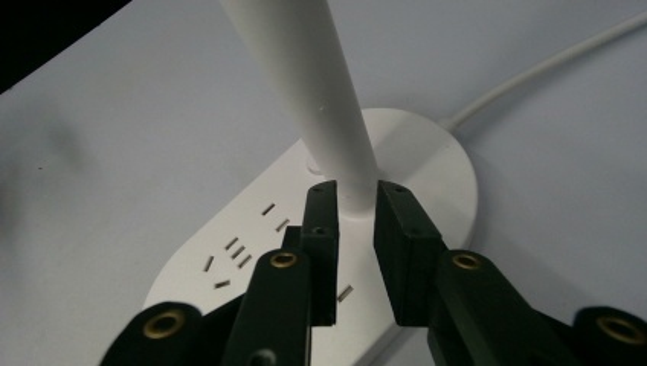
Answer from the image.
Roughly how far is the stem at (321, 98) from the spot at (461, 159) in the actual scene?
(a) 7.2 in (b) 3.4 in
b
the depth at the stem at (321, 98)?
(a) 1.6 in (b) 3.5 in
b
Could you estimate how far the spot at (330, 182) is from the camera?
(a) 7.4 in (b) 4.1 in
b
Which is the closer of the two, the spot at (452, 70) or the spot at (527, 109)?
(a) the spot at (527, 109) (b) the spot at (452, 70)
a
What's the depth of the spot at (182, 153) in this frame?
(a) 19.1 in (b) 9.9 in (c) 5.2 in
b
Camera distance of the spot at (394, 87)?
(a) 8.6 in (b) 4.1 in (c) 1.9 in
a
